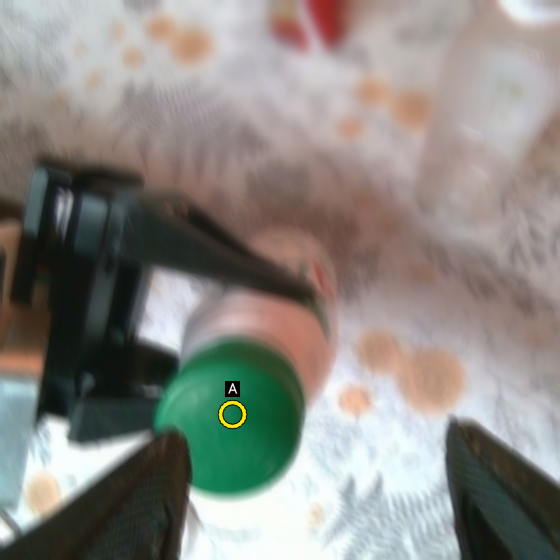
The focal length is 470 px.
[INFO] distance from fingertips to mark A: 3.1 cm
